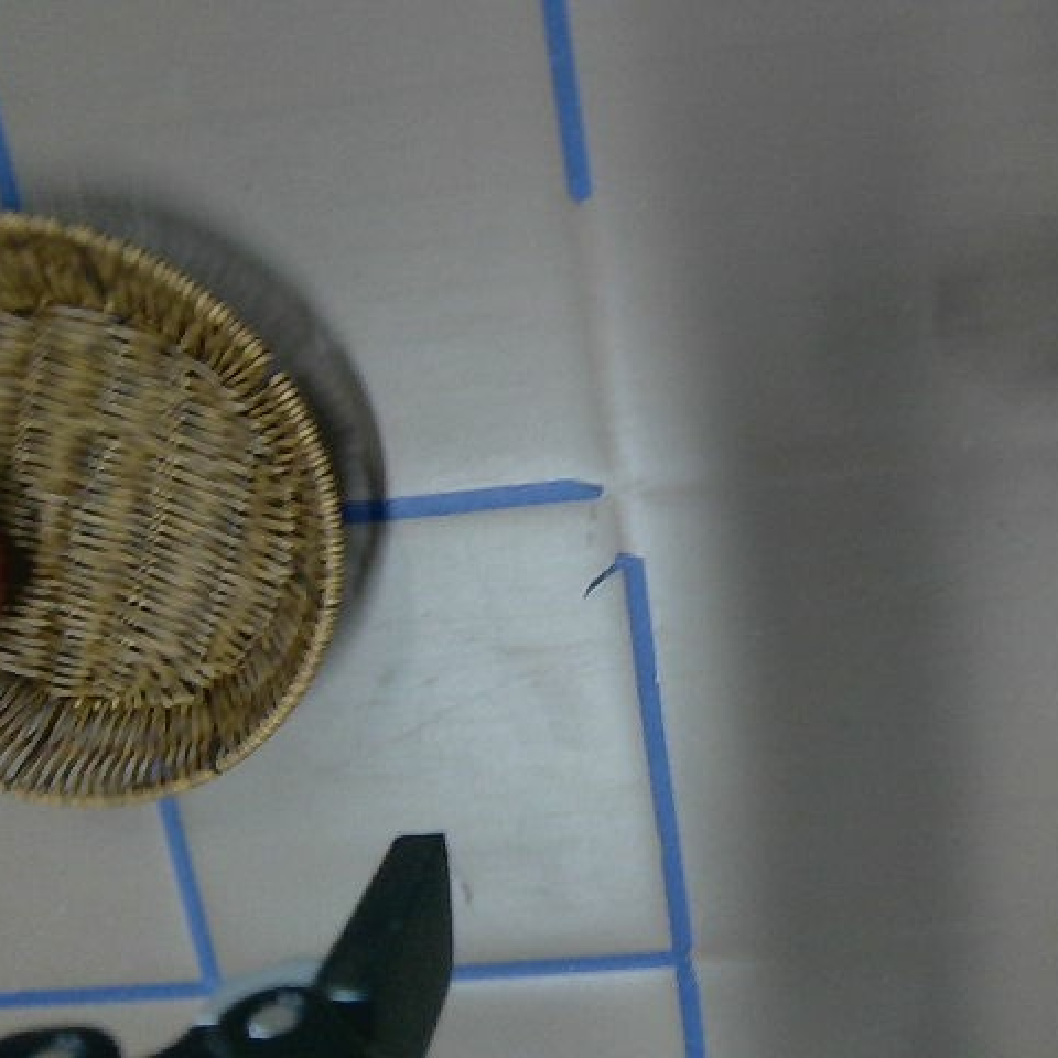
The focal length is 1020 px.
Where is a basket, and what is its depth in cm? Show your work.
Location: (137, 446)
Edge pixels: (144, 252), (144, 799)
Size in pixels = 799 - 252 = 547 px
Physical size ≈ 23.2 cm
Distance from the camera = focal length * physical size / size in pixels = 1020 * 23.2 / 547 = 43.3 cm
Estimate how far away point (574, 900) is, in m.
0.486
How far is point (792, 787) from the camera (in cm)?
46.9
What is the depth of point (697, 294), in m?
0.422
